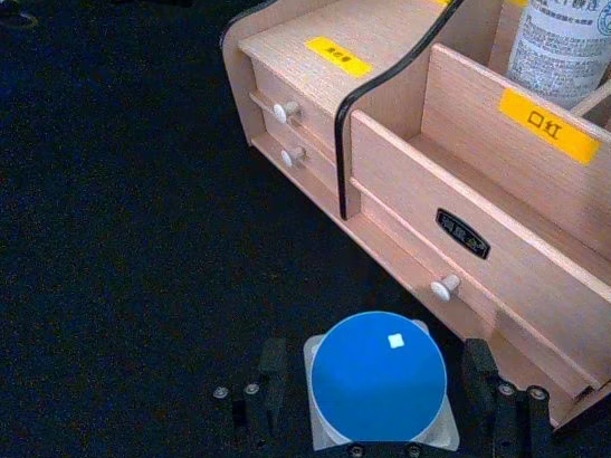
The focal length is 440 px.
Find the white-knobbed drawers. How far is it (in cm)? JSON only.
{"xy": [446, 284], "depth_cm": 23.1}
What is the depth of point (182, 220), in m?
0.292
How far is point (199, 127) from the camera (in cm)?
35.3
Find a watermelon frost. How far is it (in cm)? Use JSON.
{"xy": [378, 375], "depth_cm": 17.1}
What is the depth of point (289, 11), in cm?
29.0
